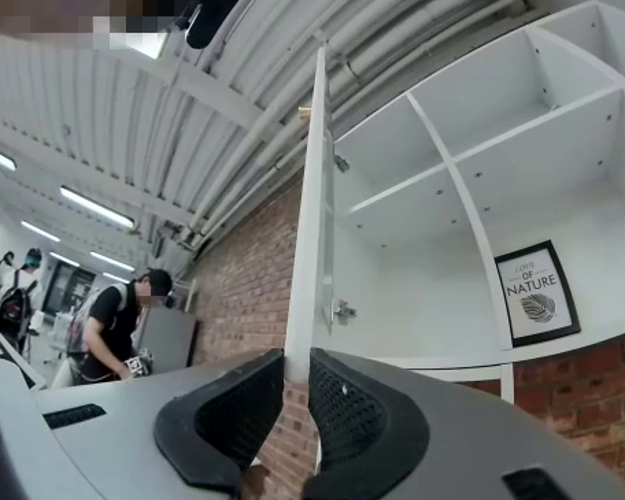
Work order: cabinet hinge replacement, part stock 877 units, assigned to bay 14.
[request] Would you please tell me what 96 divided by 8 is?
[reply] 96 divided by 8 is 12.
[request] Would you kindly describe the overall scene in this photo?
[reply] This is a wide-angle view of an indoor room with brick walls, a white ribbed ceiling with pipes, and strip lights. A white cabinet stands open on the right, with a framed print inside it. On the left, people wearing backpacks are in the room, and one in a black cap is looking down at something in their hands.
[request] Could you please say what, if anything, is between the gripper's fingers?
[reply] The edge of the white cabinet door is between the gripper's black fingers.
[request] Could you estimate how much farther the surface at <347, 197> is from the camera than the surface at <406, 402>? Reply in plain English.
[reply] The surface at <347, 197> is farther by 0.506 metres.
[request] Can you tell how far the door at pixel <313, 245> is from the camera? Reply in plain English.
[reply] About 0.132 metres.
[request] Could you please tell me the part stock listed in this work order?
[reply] 877 units
[request] I'm wondering how far the surface at <406, 402> is from the door at pixel <313, 245>. Reply in plain English.
[reply] The distance is about 0.096 metres.
[request] From the camera's point of view, is the surface at <317, 176> or the surface at <362, 176> farther away? Reply in plain English.
[reply] The surface at <362, 176>, by depth.
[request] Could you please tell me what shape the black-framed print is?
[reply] The framed print is rectangular.
